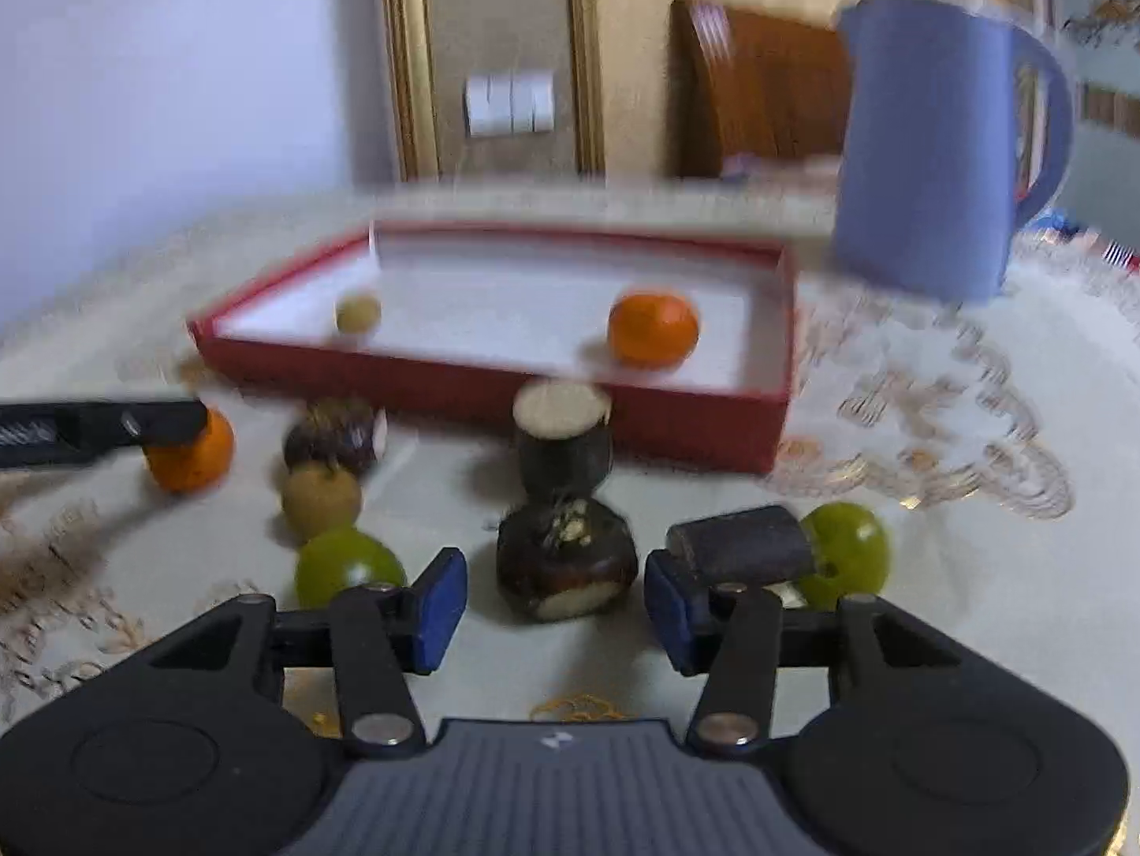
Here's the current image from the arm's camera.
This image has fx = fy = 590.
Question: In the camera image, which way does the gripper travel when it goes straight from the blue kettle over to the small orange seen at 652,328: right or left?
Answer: left

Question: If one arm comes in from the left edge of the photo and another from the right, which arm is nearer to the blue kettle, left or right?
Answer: right

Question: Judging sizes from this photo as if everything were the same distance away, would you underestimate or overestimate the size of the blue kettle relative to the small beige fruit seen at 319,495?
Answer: underestimate

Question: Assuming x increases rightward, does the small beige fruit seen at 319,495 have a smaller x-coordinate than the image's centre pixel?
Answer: yes

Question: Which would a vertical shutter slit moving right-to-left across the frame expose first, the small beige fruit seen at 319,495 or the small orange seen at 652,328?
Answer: the small orange

